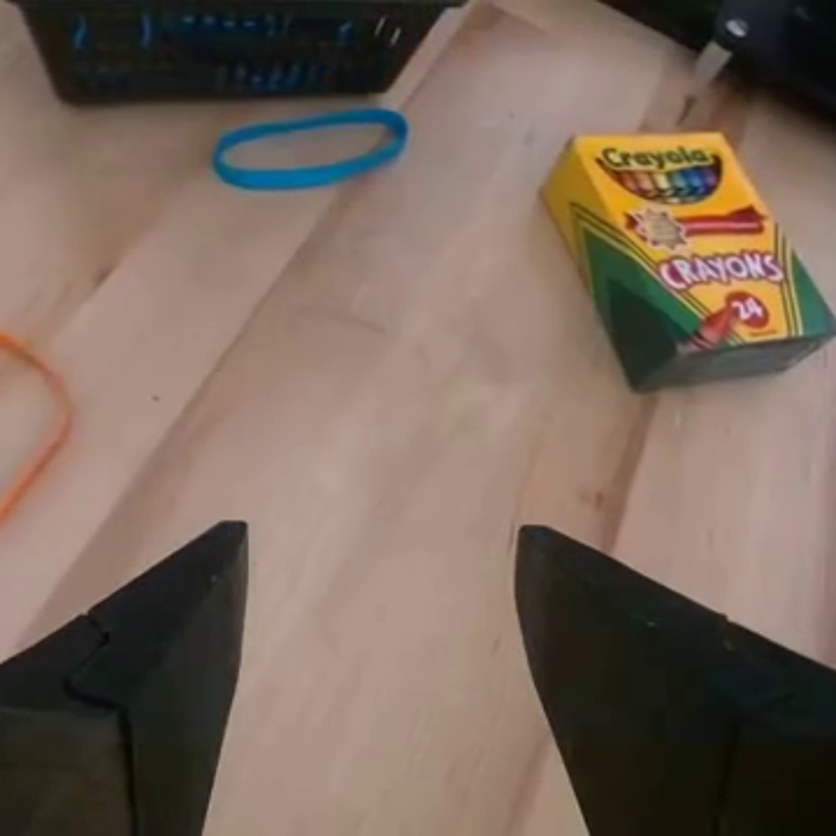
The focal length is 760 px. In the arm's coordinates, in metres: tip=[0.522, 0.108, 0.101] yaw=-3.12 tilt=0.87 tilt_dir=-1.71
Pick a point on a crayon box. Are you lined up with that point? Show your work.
Crayon box: pixel (695, 261)
Going straight down, the gripper lands at: (288, 677)
Offset right in the image ~ 0.137 m
Offset up in the image ~ 0.141 m
Image right, in the arm's axes = (cos(yaw), sin(yaw)) = (cos(-3.12), sin(-3.12)) = (-1.000, -0.022)
Image up, in the arm's axes = (-sin(yaw), cos(yaw)) = (0.022, -1.000)
Move = offset right * image right + offset up * image up = 0.137 * (-1.000, -0.022) + 0.141 * (0.022, -1.000) = (-0.134, -0.144) m
Target = tip + move = (0.522, 0.108) + (-0.134, -0.144) = (0.388, -0.036) m
Distance to move = sqrt((-0.134)**2 + (-0.144)**2) = 0.197 m
Lined up (within 0.02 m)? 0.197 >= 0.02, so no
